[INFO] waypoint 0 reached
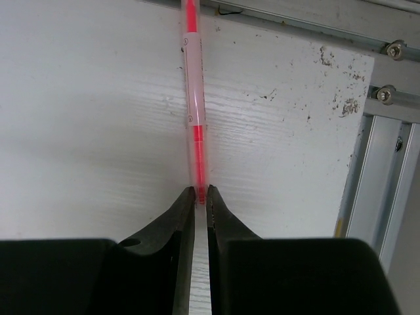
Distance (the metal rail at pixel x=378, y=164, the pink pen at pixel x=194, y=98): 0.140 metres
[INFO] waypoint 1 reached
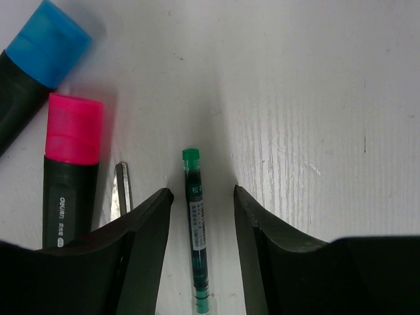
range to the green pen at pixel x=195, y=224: 0.148 metres
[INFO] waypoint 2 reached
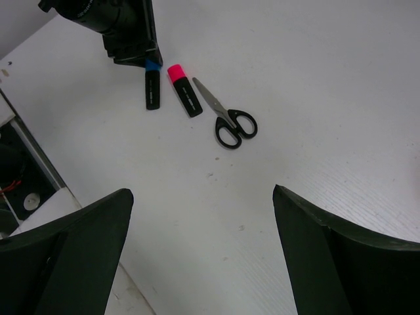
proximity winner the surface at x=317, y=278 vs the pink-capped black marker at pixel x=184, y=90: the surface at x=317, y=278
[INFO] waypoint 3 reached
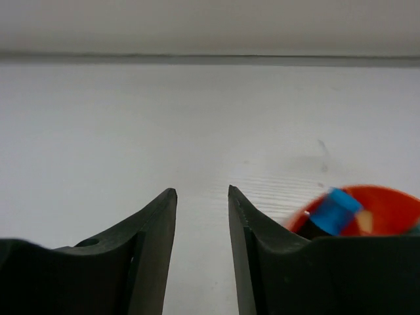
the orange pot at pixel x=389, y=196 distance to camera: 0.206 metres
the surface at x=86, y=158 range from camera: 0.349 metres
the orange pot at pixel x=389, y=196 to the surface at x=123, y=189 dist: 0.282 metres
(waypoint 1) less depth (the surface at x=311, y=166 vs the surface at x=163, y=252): the surface at x=163, y=252
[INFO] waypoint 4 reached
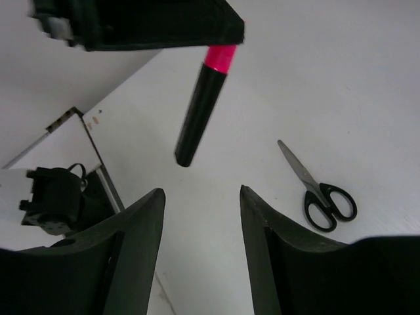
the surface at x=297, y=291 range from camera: 0.056 metres
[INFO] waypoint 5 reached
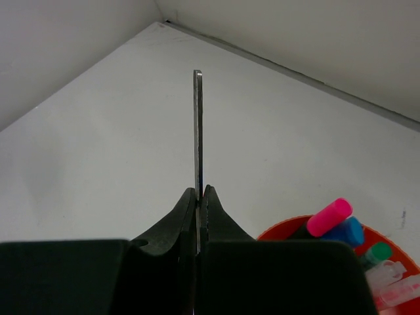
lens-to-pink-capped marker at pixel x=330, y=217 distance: 0.205 metres
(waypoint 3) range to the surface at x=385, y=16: 0.303 metres
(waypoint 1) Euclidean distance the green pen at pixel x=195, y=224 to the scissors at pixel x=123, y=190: 0.046 metres
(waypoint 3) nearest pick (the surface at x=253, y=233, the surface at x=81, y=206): the surface at x=253, y=233
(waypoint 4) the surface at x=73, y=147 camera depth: 0.587 metres
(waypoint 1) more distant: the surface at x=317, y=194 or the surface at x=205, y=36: the surface at x=317, y=194
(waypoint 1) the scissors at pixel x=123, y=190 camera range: 0.148 metres
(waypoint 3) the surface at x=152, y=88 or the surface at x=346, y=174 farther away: the surface at x=152, y=88
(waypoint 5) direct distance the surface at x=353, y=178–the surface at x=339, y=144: 0.059 metres
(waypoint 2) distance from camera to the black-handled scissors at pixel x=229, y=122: 0.407 metres
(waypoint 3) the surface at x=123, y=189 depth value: 0.329 metres
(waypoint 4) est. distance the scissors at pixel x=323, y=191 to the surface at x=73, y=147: 0.527 metres
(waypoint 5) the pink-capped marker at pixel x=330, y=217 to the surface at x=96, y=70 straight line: 0.768 metres
